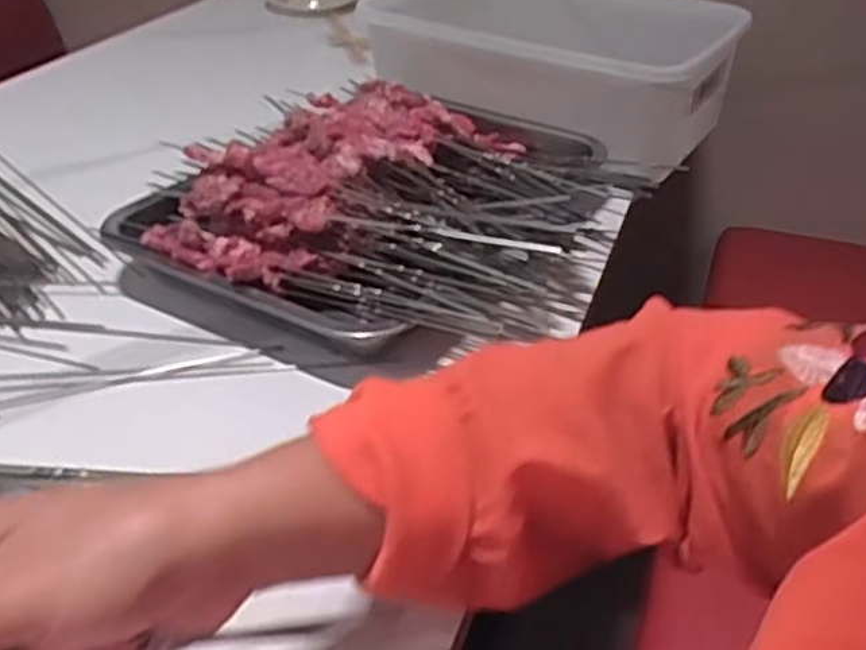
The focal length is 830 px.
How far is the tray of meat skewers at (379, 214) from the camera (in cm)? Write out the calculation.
Opposite edges: (154, 184), (585, 313)
Physical size: about 35.5 cm
Apparent size = sqrt((585 - 154)^2 + (313 - 184)^2) = 450 px
Distance = focal length * physical size / apparent size = 830 * 35.5 / 450 = 65.5 cm
